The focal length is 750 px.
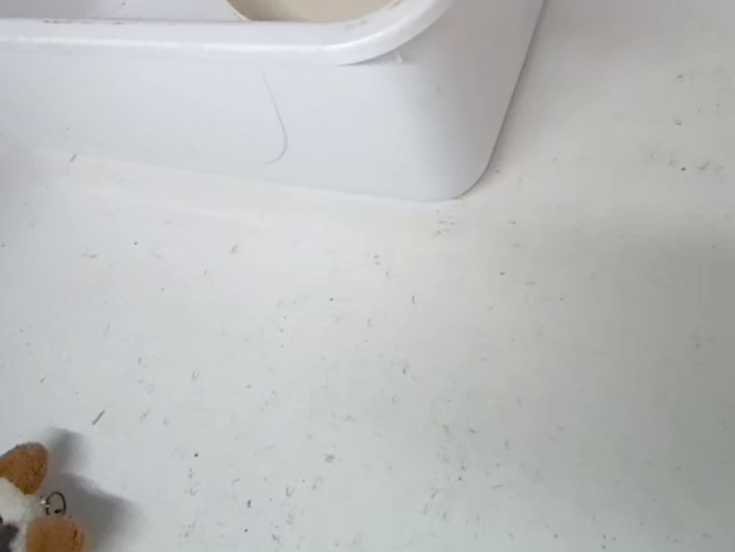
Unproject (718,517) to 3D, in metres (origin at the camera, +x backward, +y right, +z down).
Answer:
(-0.287, 0.130, 0.080)

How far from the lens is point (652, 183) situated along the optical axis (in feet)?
1.169

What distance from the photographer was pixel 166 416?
397 millimetres

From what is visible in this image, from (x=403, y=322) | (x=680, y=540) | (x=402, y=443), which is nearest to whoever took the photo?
(x=680, y=540)

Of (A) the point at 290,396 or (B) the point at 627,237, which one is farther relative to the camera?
(A) the point at 290,396

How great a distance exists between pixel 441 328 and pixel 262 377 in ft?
0.304

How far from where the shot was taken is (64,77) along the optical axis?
37.8 centimetres

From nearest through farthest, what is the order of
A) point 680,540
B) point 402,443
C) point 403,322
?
point 680,540, point 402,443, point 403,322

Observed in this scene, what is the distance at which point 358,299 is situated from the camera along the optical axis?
1.271 feet

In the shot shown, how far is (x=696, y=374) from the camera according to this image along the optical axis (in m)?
0.311

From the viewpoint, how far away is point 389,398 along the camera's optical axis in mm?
357

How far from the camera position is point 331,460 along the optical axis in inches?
13.90

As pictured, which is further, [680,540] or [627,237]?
[627,237]

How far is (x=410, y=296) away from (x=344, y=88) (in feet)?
0.371

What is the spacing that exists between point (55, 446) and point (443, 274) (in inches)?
8.60

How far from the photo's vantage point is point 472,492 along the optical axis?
0.325 metres

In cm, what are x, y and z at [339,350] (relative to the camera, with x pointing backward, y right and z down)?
(-37.8, -1.3, 3.1)

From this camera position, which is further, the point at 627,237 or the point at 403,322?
the point at 403,322

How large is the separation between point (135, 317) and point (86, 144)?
111 millimetres

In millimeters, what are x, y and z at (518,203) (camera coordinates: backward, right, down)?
(-379, 78, -37)

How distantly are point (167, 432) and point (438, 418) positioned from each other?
139 millimetres

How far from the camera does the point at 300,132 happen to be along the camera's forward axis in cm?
35.4

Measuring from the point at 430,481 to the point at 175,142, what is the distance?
0.707ft
